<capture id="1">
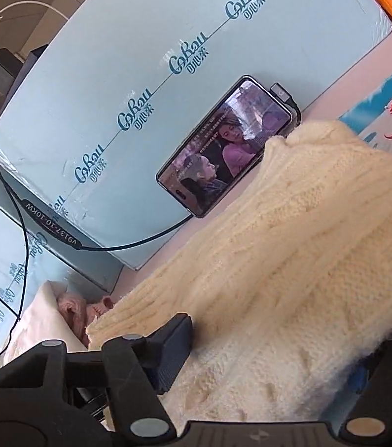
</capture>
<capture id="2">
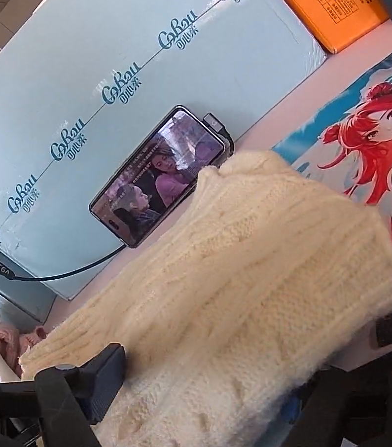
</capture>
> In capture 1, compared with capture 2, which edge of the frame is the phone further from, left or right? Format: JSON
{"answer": "left"}
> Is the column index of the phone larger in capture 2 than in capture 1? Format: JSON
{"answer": "no"}
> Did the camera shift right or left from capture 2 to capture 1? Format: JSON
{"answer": "left"}
